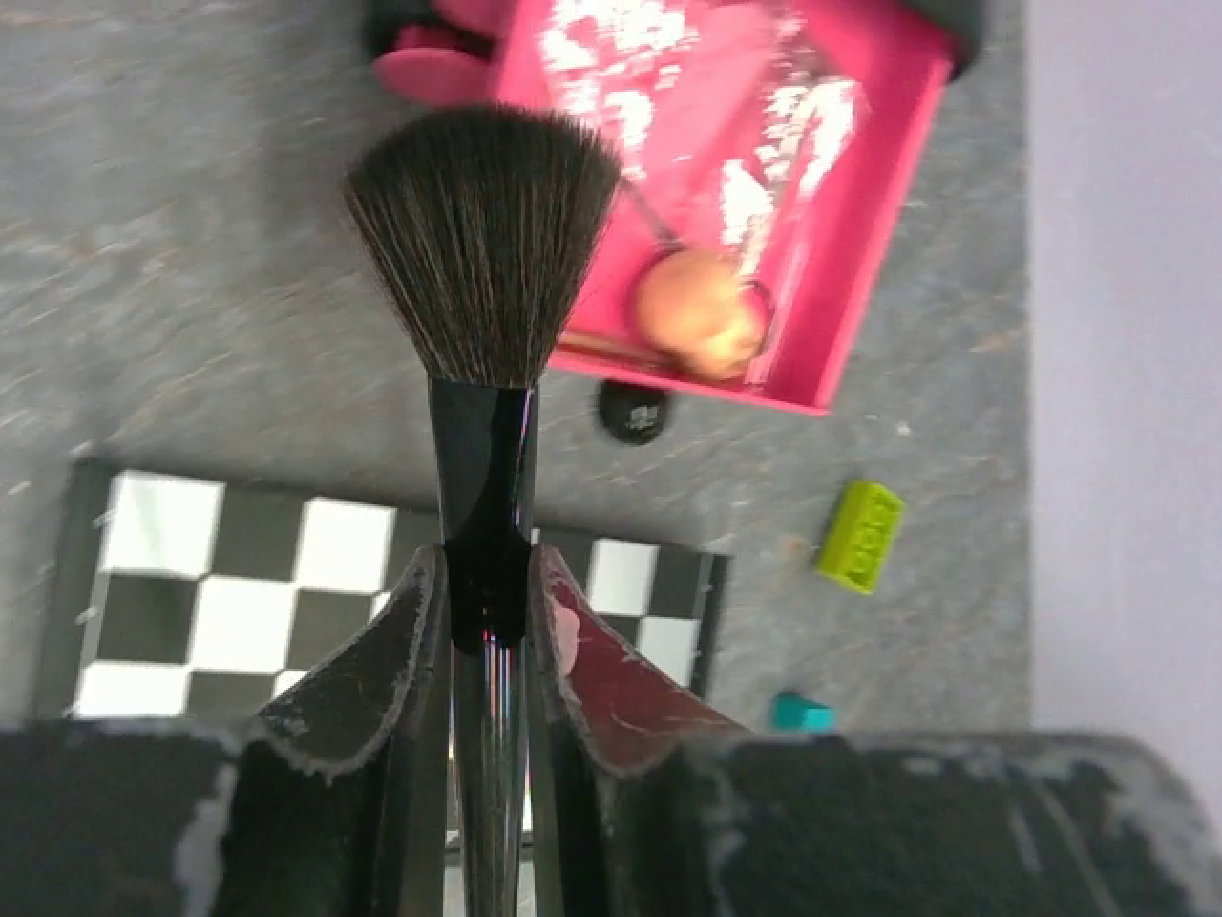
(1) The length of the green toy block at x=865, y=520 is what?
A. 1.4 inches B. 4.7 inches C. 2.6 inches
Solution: C
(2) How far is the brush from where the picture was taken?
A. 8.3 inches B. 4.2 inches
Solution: B
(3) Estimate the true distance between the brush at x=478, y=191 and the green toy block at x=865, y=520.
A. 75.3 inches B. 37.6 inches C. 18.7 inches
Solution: C
